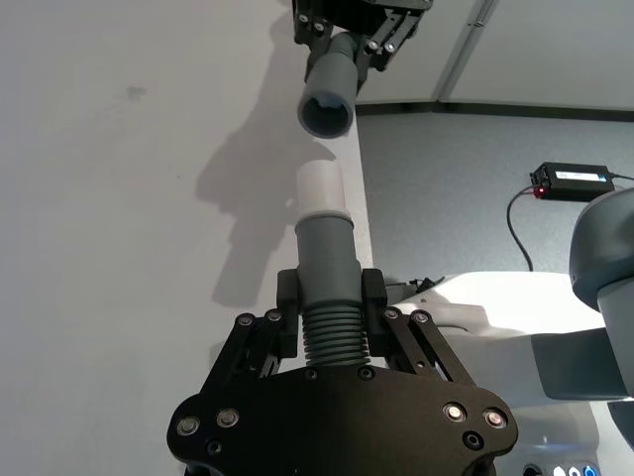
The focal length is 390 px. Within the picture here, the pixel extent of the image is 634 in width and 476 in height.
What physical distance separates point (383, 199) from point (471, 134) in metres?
0.671

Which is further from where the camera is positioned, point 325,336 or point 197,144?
point 197,144

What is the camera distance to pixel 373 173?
156.4cm

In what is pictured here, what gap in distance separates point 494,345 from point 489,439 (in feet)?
2.283

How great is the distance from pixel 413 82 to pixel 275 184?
4.929 ft

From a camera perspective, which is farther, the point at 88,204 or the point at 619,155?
the point at 619,155

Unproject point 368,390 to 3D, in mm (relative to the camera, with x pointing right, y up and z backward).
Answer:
(13, -38, -98)

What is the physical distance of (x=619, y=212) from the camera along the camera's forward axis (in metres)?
0.456

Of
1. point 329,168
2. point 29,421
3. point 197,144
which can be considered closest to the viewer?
point 329,168

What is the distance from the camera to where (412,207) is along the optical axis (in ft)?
4.967

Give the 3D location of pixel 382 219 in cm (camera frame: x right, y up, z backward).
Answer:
(24.8, 7.3, -145.1)

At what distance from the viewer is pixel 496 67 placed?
1595mm

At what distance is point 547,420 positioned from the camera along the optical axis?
29.47 inches

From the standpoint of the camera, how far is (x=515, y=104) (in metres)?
1.858

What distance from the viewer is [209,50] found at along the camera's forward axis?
1.323 feet

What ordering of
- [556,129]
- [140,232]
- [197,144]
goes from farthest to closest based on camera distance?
[556,129], [197,144], [140,232]

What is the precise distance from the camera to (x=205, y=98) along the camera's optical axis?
370 millimetres

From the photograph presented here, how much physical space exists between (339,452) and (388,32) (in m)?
0.218

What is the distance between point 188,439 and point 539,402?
0.767 m

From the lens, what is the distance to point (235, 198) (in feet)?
1.061

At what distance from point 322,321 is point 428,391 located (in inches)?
1.93

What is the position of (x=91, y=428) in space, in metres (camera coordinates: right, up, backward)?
(-0.128, -0.108, -0.220)

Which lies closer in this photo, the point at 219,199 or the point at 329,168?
the point at 329,168
